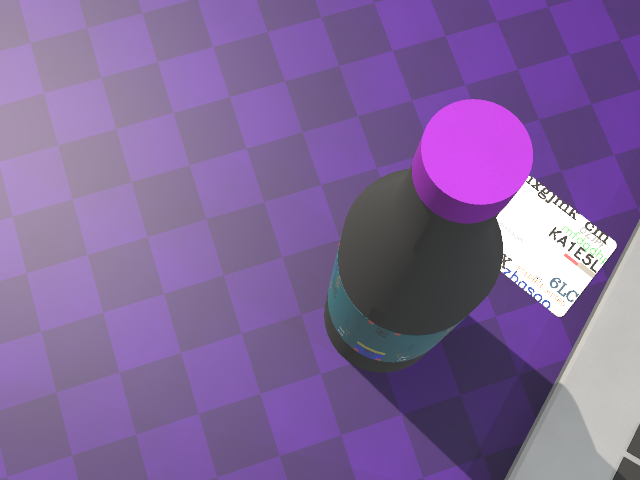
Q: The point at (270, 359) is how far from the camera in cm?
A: 44.3
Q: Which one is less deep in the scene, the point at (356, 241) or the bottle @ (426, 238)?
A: bottle @ (426, 238)
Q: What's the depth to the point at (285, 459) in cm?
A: 43.0
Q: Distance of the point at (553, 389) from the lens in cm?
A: 43.8
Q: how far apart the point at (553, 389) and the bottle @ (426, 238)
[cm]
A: 20.9
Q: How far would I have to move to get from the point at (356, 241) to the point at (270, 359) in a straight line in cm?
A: 15.5
